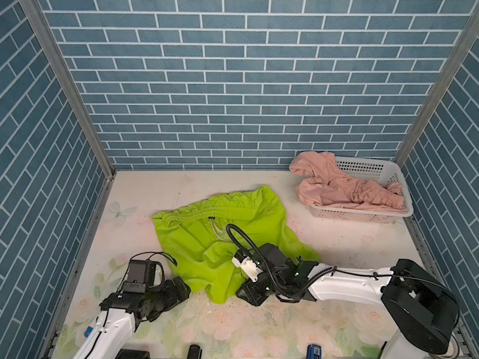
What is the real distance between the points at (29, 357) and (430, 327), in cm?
96.0
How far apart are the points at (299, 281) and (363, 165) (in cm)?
69.7
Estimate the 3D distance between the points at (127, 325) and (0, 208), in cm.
43.7
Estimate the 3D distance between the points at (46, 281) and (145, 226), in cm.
33.3
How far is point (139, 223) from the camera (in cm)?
108.3
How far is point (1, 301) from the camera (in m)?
0.715
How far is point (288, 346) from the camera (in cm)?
81.7
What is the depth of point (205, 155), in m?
1.237
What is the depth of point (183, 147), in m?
1.212
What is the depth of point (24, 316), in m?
0.783
